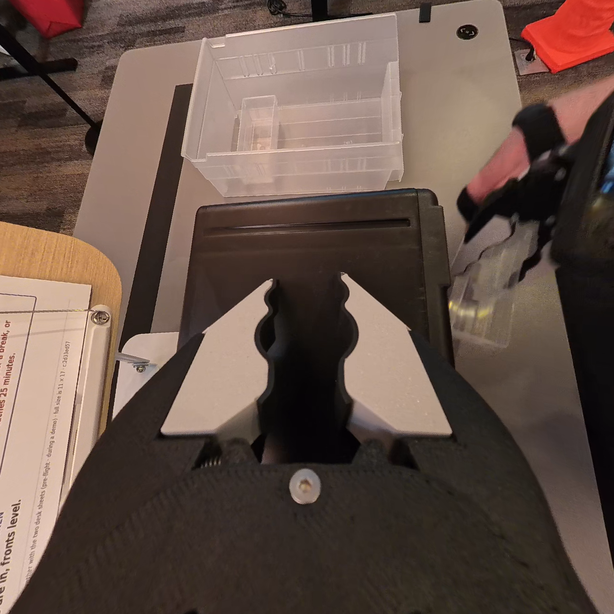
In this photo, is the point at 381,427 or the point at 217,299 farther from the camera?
the point at 217,299

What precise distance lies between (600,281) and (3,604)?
0.64 meters

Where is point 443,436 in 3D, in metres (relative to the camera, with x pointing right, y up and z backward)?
(0.033, -0.031, -0.062)

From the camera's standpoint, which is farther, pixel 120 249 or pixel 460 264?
pixel 120 249

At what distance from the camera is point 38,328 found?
19.9cm

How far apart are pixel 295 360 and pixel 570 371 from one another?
0.37 metres

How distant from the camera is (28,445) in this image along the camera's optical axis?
18.2 cm

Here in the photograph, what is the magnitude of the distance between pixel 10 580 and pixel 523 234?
493 mm

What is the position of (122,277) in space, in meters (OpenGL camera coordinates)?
(-0.305, 0.049, -0.425)

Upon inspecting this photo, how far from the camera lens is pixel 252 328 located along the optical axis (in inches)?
3.77

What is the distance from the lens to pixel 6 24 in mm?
1840

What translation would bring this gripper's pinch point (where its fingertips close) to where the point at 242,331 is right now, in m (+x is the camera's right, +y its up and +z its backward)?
(-0.024, -0.024, 0.058)

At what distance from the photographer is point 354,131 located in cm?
43.4

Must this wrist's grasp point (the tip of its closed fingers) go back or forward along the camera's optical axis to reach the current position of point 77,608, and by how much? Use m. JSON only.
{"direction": "back", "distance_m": 0.115}

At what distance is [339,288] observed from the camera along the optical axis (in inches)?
4.85

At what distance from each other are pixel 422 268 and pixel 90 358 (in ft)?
0.82

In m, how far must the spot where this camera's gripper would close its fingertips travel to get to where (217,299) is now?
0.06

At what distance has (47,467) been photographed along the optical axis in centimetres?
18.4

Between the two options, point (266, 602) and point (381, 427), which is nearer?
point (266, 602)

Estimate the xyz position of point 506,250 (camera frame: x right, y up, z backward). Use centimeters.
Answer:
(22.7, 6.4, -29.3)

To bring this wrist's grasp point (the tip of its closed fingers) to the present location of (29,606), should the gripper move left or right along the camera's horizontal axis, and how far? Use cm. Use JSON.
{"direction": "left", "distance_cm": 4.2}

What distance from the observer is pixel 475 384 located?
0.32 meters

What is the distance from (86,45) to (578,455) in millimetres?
2896

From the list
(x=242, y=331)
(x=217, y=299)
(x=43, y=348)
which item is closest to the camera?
(x=242, y=331)

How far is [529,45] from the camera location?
48.96 inches

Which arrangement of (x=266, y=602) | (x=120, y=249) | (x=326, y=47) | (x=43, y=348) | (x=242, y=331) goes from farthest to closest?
(x=120, y=249)
(x=326, y=47)
(x=43, y=348)
(x=242, y=331)
(x=266, y=602)

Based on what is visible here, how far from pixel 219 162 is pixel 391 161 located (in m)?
0.23
